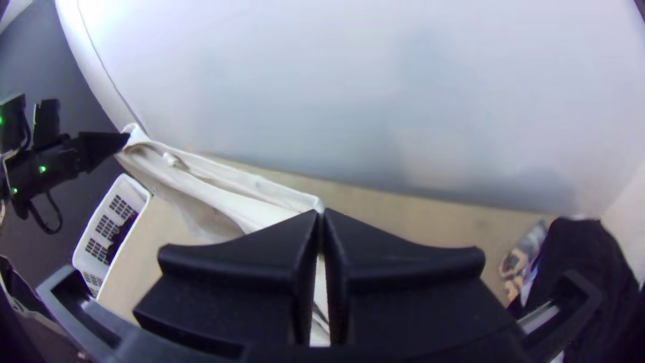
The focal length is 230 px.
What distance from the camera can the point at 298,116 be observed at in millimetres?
456

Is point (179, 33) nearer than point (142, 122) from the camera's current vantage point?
Yes

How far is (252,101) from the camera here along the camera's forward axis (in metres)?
0.465

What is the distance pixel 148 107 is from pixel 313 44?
686 millimetres

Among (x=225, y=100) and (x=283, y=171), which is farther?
(x=283, y=171)

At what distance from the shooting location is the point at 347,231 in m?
0.066

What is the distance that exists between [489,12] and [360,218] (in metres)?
0.418

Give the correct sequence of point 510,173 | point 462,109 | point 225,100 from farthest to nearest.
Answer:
point 225,100, point 510,173, point 462,109

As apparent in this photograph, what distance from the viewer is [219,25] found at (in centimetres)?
34.1

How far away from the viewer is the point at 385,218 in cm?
42.7

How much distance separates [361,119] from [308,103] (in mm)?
103

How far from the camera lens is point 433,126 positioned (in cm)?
36.5

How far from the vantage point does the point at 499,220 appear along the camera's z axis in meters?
0.352

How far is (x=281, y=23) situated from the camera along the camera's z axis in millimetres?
314

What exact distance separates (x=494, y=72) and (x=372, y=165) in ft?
1.014

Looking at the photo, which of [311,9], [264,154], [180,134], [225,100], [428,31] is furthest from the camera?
[180,134]

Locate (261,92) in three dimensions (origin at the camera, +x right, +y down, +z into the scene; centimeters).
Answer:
(-12.4, -12.3, 43.8)

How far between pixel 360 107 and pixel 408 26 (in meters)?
0.167

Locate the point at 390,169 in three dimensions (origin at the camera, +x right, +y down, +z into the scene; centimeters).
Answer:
(14.3, 3.3, 47.6)

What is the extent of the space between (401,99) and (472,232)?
288 millimetres

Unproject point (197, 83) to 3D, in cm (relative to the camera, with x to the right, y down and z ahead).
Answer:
(-30.2, -16.9, 47.6)

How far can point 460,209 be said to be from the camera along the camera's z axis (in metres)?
0.397
